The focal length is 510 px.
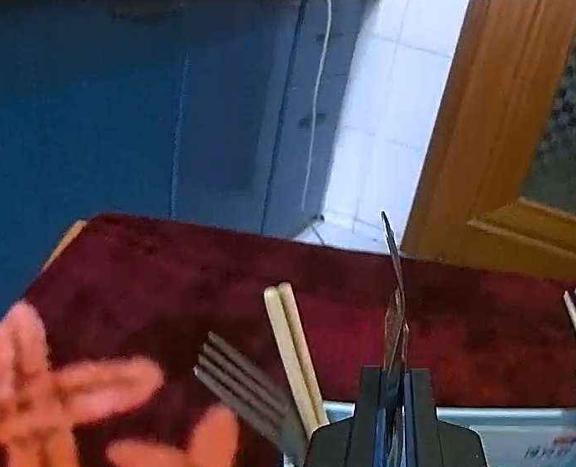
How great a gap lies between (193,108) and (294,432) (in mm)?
832

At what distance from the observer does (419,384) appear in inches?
4.15

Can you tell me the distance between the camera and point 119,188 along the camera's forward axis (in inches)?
32.12

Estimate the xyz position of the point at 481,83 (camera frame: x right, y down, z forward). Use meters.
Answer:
(0.492, -0.399, 1.243)

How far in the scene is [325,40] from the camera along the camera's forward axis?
1245 mm

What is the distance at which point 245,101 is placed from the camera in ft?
3.465

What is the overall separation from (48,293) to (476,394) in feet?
1.007

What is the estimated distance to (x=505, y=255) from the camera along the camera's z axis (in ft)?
4.608

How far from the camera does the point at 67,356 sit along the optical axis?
0.299 meters

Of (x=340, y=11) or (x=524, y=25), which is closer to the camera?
(x=524, y=25)

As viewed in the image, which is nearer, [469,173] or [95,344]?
[95,344]

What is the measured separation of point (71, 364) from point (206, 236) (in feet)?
0.582

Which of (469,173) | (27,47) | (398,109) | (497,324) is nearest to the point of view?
(497,324)

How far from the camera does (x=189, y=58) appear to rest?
0.838 m

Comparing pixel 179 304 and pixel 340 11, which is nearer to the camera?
pixel 179 304

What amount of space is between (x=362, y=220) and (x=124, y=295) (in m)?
1.375

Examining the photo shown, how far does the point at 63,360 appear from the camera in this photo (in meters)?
0.296

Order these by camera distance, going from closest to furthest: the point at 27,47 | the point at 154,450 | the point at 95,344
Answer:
the point at 154,450, the point at 95,344, the point at 27,47

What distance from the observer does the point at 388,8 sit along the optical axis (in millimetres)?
1372

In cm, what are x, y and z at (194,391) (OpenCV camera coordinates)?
(-5.8, 9.2, 29.4)

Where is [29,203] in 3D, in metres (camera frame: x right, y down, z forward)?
(-0.361, -0.043, 0.650)

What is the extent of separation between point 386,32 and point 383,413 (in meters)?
1.467

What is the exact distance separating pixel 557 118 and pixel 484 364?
1.106 metres
